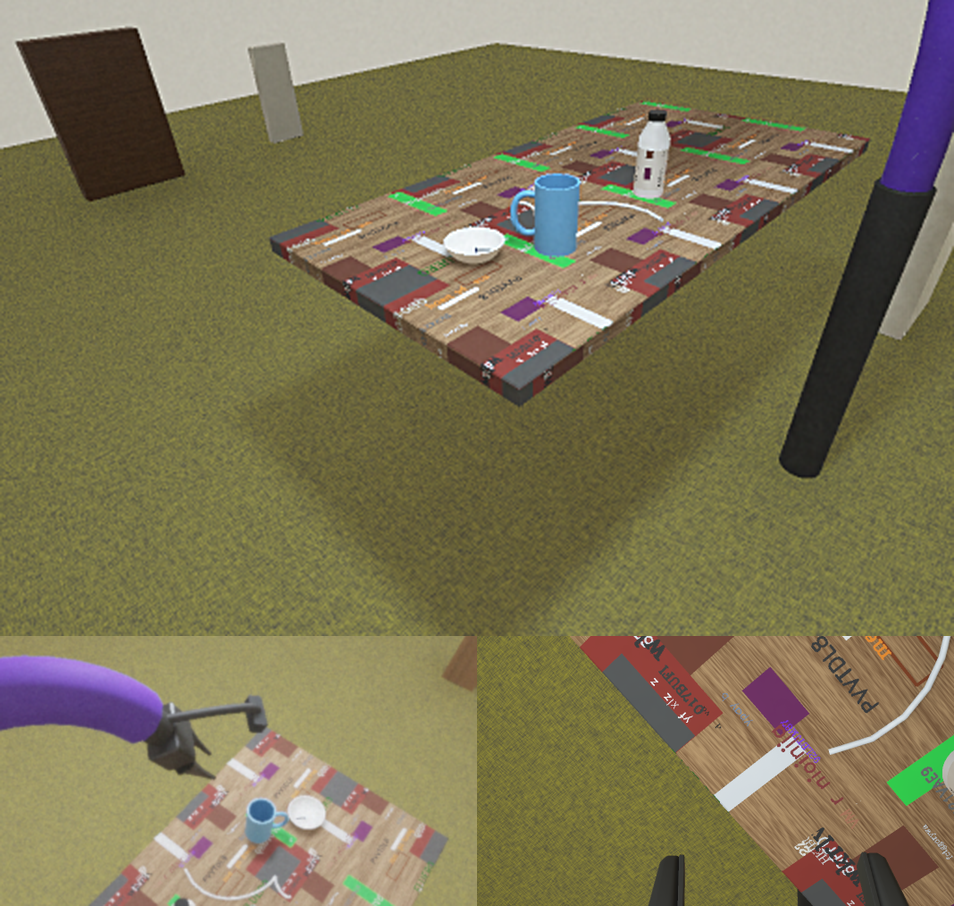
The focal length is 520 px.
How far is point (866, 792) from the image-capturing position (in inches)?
18.75

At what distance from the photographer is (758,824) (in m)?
0.500

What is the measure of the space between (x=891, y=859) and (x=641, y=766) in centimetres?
81.2

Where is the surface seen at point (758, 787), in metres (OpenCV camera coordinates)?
(0.040, 0.015, 0.488)

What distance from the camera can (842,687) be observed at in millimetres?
448

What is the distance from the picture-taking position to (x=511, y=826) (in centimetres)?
132.3

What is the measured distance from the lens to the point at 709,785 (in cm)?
49.3

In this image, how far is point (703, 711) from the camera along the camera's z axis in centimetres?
47.1

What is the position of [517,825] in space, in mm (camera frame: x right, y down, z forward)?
(-502, 137, 1319)

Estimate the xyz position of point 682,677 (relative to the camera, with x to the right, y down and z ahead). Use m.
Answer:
(-0.029, -0.083, 0.463)

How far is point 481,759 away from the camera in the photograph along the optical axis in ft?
4.173

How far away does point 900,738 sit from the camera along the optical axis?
0.457 m

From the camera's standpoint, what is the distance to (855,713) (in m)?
0.454
